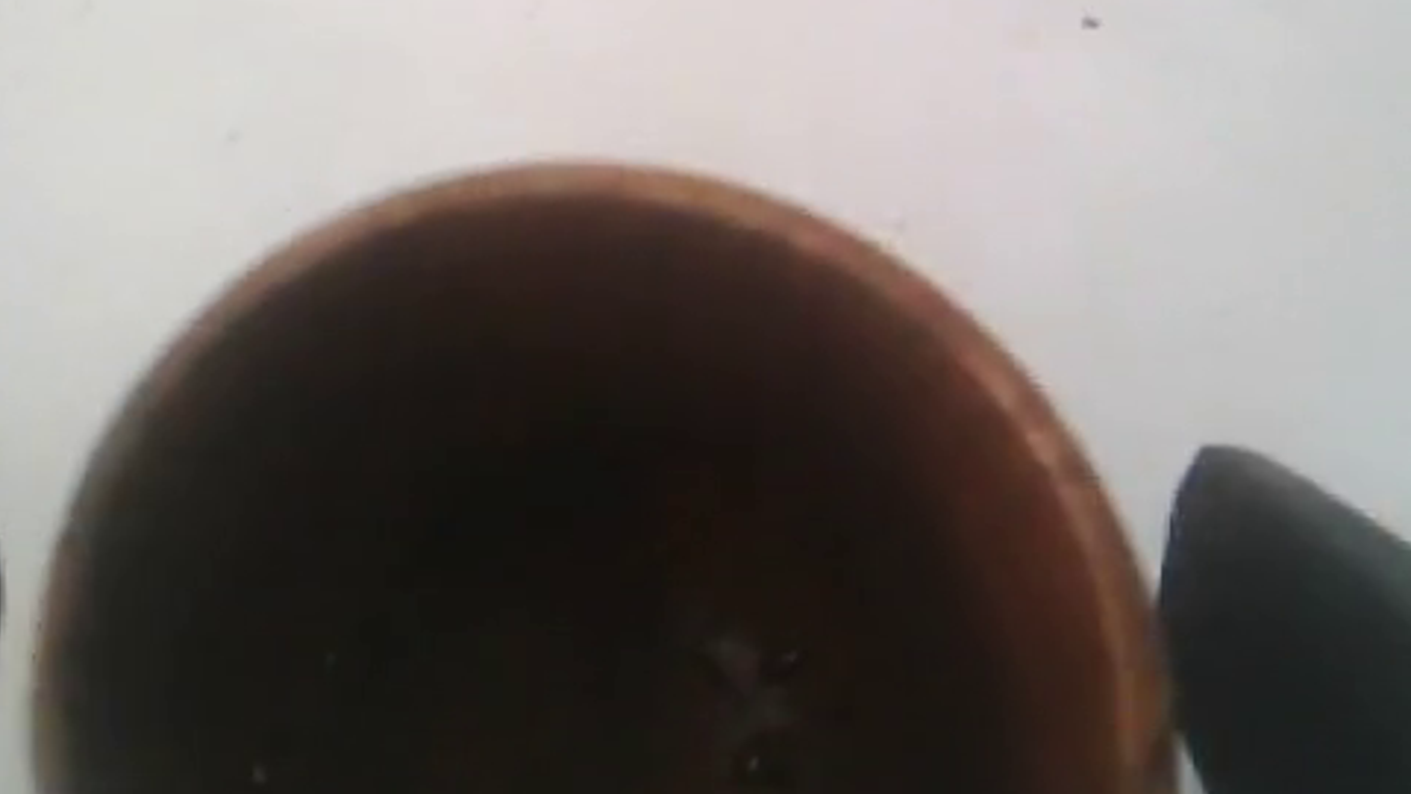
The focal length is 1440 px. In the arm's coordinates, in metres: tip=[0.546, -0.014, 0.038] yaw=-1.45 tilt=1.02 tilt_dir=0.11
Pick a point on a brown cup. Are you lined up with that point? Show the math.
Brown cup: at (583, 574)
Spot straight below the gripper: (567, 741)
Offset right in the image ~ 0.002 m
Offset up in the image ~ 0.016 m
Image right, in the arm's axes = (cos(yaw), sin(yaw)) = (cos(-1.45), sin(-1.45)) = (0.121, -0.993)
Image up, in the arm's axes = (-sin(yaw), cos(yaw)) = (0.993, 0.121)
Move = offset right * image right + offset up * image up = 0.002 * (0.121, -0.993) + 0.016 * (0.993, 0.121) = (0.016, 0.000) m
Goal = tip + move = (0.546, -0.014) + (0.016, 0.000) = (0.562, -0.014) m
Distance to move = sqrt(0.016**2 + 0.000**2) = 0.016 m
Lined up (within 0.02 m)? 0.016 < 0.02, so yes
